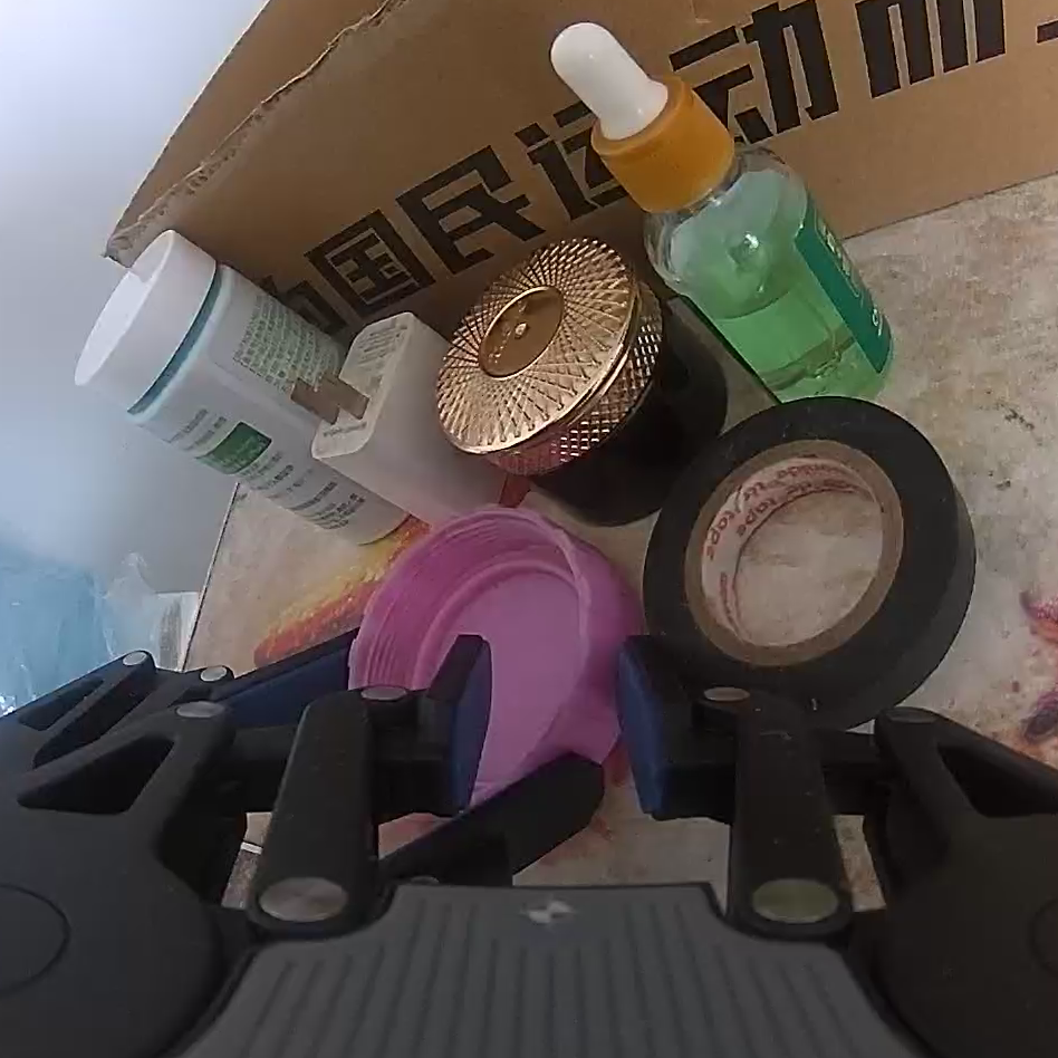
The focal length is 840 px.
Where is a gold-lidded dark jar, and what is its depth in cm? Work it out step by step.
Pixel: (571, 380)
Edge pixels: (512, 473), (654, 296)
Size in the image = sqrt((654 - 512)^2 + (473 - 296)^2) = 227 px
Actual size: about 4.9 cm
Distance = focal length * actual size / size in the image = 840 * 4.9 / 227 = 18.1 cm
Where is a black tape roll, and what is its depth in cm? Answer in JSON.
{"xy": [850, 672], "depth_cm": 13.6}
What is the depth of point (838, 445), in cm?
15.5
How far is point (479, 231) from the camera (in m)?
0.213
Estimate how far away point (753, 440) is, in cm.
16.9
